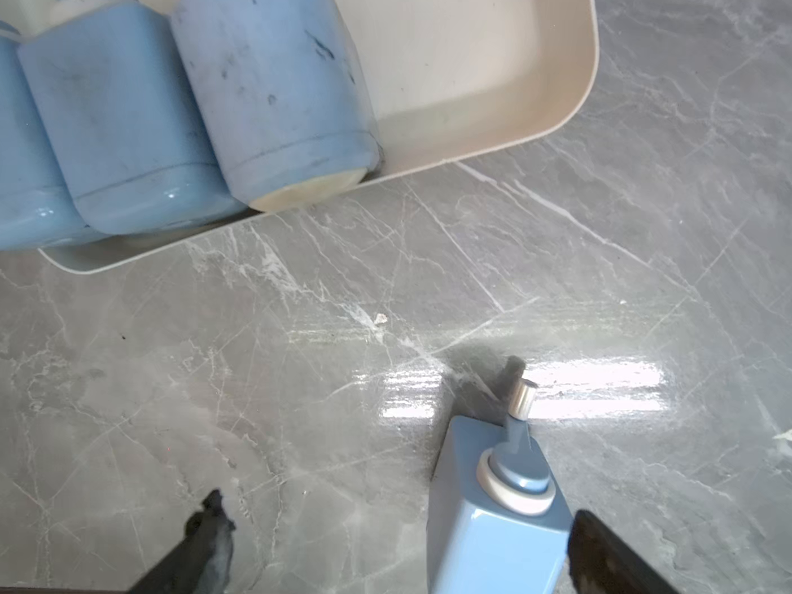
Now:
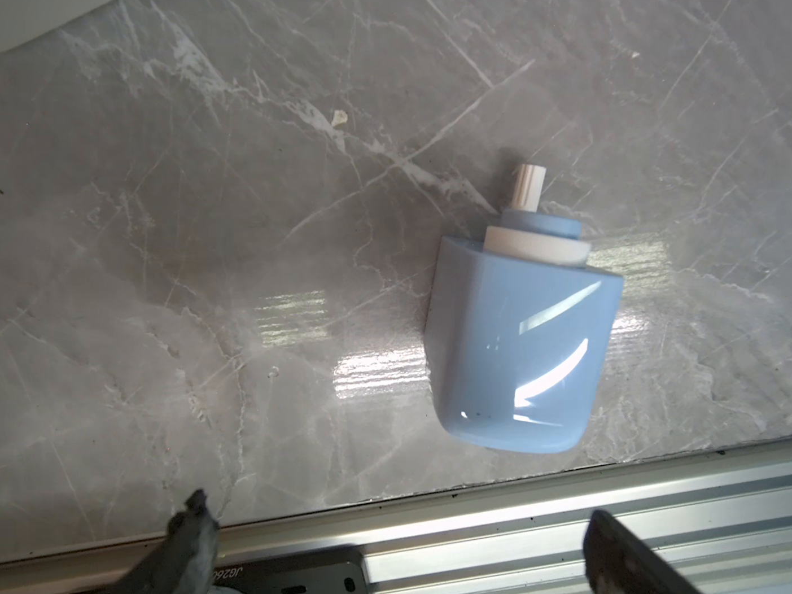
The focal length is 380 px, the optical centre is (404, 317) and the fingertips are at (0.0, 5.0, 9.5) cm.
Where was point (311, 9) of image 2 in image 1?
[368, 244]
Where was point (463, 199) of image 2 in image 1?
[472, 387]
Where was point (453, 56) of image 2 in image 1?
[474, 287]
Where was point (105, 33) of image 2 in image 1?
[215, 243]
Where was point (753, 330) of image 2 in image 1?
[713, 519]
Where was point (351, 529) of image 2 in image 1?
out of view
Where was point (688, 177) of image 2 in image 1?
[662, 395]
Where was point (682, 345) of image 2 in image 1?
[649, 521]
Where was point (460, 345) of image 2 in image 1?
[446, 552]
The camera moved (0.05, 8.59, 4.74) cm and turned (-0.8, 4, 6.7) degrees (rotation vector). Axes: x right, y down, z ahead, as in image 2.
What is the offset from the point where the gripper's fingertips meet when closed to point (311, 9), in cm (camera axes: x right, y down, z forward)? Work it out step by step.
Same point in image 1: (368, 244)
Lens distortion: small
Without the rotation = (368, 244) rotated by (0.8, -4, -6.7) degrees = (332, 244)
Shift in y = 244 - 9 = 235 px
Pixels from centre = 244 - 317 = -73 px
Depth = (focal length * move down - pixels from centre * move ahead) / shift = (380 * 8.59 - (-73) * 4.74) / 235 = (3264.2 - (-346.02)) / 235 = 3610.22 / 235 = 15.4 cm
Right of the camera: about -3.7 cm
Down from the camera: about -11.7 cm
From the fingertips = (right, down, depth) - fingertips = (-3.7, -11.7, 15.4) - (0.0, 5.0, 9.5) = (-3.7, -16.7, 5.9) cm
Is that point where the fingertips would close? no
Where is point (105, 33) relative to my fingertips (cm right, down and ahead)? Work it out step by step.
Same point in image 1: (215, 243)
Lens distortion: small
Without the rotation = (215, 243) rotated by (0.8, -4, -6.7) degrees = (172, 260)
Shift in y = 260 - 33 = 227 px
Pixels from centre = 260 - 317 = -57 px
Depth = (focal length * move down - pixels from centre * move ahead) / shift = (380 * 8.59 - (-57) * 4.74) / 227 = (3264.2 - (-270.18)) / 227 = 3534.38 / 227 = 15.6 cm
Right of the camera: about -12.3 cm
Down from the camera: about -11.0 cm
From the fingertips = (right, down, depth) - fingertips = (-12.3, -11.0, 15.6) - (0.0, 5.0, 9.5) = (-12.3, -16.0, 6.1) cm
Is that point where the fingertips would close? no
